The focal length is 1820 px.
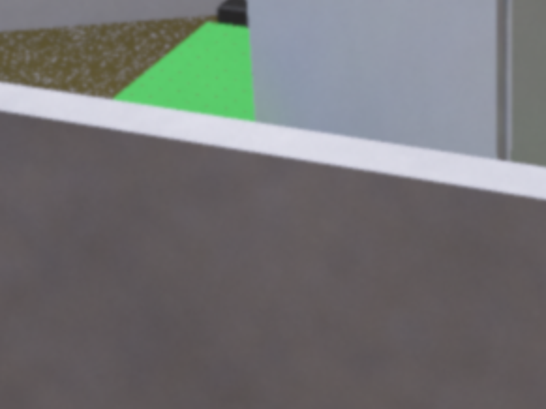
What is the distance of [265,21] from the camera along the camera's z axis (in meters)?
1.183

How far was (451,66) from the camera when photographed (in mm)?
851

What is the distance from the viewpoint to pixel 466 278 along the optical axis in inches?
23.15

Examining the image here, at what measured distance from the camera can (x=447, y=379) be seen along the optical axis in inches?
24.01

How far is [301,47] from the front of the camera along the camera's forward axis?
1.108 m
